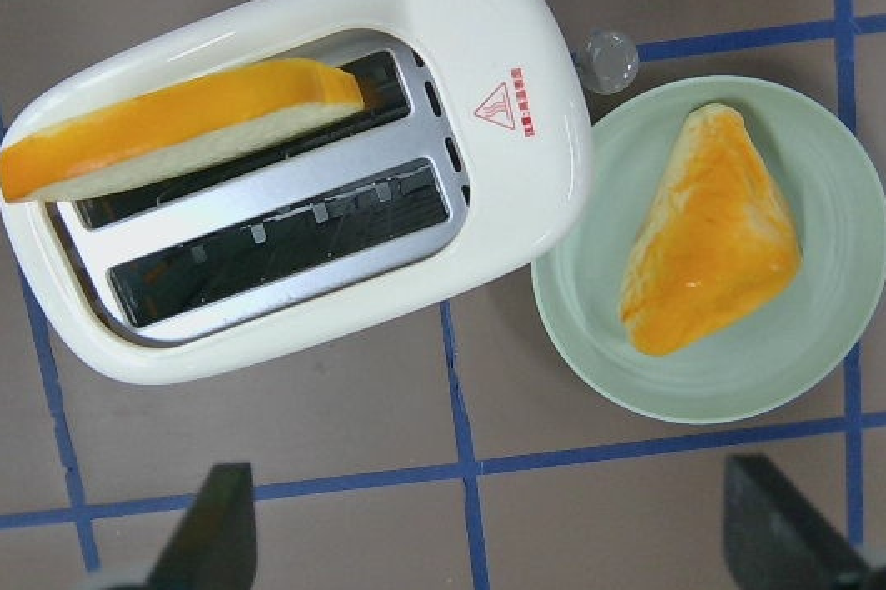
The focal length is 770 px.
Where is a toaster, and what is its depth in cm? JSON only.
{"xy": [265, 254], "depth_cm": 33.3}
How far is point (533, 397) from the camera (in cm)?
47.0
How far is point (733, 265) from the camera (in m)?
0.401
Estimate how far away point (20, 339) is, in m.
0.469
